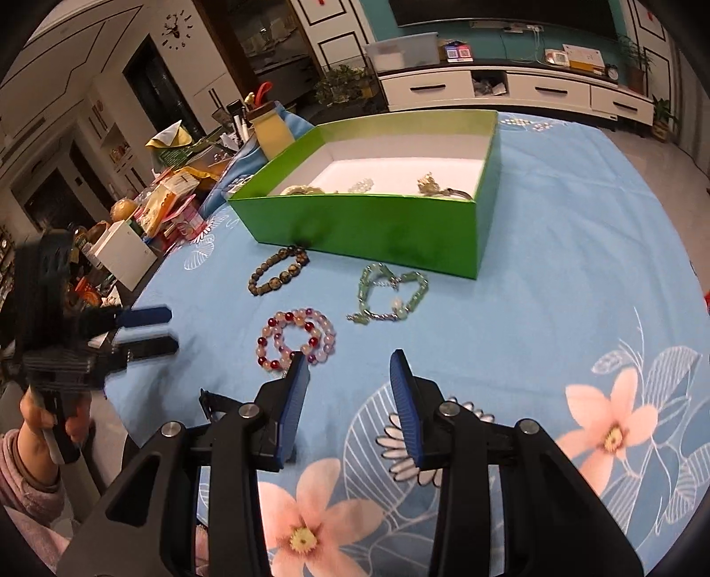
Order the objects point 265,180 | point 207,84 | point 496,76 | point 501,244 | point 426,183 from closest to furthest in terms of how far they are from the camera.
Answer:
point 501,244 < point 426,183 < point 265,180 < point 496,76 < point 207,84

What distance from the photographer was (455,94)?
1.34 meters

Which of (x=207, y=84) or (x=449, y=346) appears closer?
(x=449, y=346)

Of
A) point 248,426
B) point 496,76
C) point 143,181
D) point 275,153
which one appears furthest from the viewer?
point 143,181

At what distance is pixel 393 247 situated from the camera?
0.727ft

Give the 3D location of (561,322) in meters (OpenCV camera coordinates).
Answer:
(0.152, 0.024, 0.153)

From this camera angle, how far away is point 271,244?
0.33 metres

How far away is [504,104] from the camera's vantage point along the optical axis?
125.4cm

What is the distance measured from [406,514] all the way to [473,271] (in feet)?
0.58

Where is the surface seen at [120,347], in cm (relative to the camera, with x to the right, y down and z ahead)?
(-15.6, 4.0, 13.3)

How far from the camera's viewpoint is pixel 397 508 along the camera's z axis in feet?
0.39

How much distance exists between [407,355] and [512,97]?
1.90m

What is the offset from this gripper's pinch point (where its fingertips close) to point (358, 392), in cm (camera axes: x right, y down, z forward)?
(0.4, 3.5, 5.0)

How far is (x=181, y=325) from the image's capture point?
0.30 m

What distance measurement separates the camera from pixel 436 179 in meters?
0.30

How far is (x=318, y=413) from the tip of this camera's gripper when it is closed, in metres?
0.07

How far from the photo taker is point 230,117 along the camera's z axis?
53.2 centimetres

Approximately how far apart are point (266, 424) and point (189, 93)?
3.51 m

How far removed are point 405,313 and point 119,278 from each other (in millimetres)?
564

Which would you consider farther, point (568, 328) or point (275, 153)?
point (275, 153)

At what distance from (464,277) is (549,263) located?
7.9cm

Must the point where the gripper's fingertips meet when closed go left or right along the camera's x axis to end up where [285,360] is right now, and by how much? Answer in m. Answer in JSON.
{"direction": "left", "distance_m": 0.052}

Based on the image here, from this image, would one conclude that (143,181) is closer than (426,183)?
No

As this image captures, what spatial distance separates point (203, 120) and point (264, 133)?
2.96m

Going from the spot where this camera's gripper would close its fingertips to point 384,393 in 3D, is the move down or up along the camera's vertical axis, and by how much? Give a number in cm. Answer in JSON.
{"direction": "down", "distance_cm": 3.3}

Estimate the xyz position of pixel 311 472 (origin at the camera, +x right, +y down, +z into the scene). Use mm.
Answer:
(-26, 121, 151)

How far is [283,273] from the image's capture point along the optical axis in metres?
0.27
